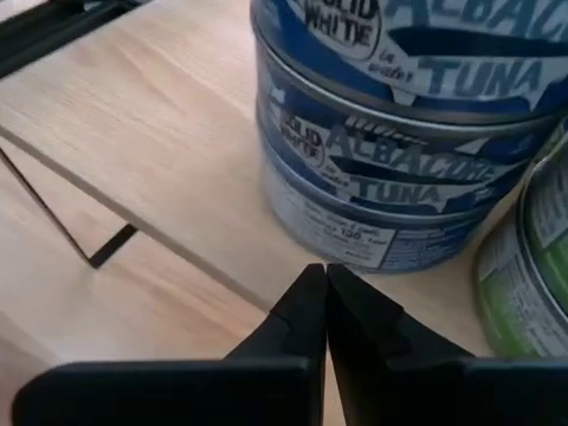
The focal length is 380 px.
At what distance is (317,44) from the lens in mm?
76

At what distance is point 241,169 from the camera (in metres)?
0.154

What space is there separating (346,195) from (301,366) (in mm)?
70

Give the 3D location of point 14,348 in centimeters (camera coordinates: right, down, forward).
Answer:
(-17.6, 8.9, 25.5)

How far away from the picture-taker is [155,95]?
179 mm

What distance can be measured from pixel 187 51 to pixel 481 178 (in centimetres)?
16.5

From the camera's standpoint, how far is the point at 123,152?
0.522 ft

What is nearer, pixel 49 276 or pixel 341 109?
pixel 341 109

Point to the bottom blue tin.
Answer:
[352, 241]

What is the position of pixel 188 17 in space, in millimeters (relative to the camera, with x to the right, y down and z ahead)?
(-54, -112, 220)

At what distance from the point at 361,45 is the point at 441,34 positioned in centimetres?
1.4

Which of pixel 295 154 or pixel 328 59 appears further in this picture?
pixel 295 154

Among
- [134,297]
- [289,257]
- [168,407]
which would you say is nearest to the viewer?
[168,407]

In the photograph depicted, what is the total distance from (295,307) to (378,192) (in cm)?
3.8

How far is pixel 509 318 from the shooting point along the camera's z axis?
10.9 cm

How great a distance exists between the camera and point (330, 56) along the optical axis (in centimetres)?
7.6

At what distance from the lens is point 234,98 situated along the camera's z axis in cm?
17.9

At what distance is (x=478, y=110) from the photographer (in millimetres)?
73
